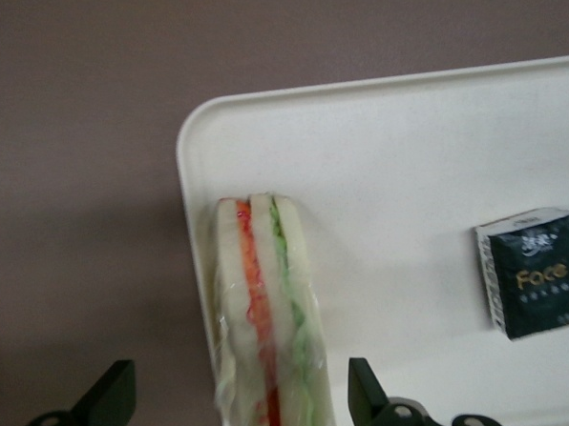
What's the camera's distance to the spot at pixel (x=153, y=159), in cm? ~24.2cm.
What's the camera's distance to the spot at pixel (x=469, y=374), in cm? ~26.2cm.
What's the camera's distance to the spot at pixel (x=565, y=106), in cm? ~23.6cm.
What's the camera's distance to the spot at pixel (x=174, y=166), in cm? ~24.3cm.
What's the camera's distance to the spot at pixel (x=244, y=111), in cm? ~23.6cm.
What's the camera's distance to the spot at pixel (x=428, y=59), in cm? ~23.3cm.
